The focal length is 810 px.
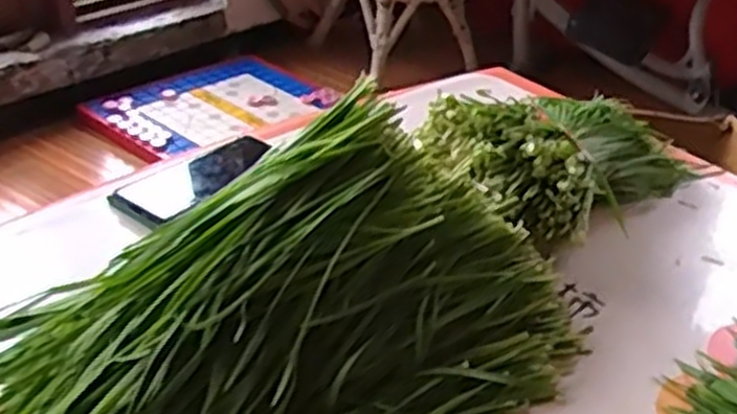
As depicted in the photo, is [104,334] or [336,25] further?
[336,25]

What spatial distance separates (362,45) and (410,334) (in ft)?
7.61

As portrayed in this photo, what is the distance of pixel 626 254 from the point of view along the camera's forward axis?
747 millimetres

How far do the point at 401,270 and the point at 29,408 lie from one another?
0.850 feet

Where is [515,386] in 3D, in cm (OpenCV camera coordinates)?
(11.0, 13.5, 59.1)

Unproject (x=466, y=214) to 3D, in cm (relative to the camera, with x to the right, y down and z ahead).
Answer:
(7.9, 0.6, 64.5)

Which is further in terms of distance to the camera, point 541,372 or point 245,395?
point 541,372

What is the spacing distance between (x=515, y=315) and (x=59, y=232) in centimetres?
41.2

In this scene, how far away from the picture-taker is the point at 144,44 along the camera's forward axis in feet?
7.65

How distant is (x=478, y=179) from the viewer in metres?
0.71

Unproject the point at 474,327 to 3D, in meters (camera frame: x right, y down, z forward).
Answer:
(0.081, 0.093, 0.608)

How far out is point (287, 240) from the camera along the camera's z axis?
0.58 metres

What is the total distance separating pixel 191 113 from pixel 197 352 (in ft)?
5.80

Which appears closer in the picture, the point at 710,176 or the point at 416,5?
the point at 710,176

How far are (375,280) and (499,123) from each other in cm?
22.2

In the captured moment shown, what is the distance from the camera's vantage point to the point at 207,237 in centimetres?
58.3

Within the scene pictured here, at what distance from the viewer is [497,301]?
2.033ft

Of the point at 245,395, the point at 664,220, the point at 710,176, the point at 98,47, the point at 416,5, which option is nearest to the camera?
the point at 245,395

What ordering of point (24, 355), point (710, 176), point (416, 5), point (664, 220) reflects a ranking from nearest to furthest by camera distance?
point (24, 355) → point (664, 220) → point (710, 176) → point (416, 5)

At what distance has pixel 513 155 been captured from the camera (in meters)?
0.71

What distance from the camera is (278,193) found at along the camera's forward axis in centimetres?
59.9

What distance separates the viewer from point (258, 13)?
2.68 m
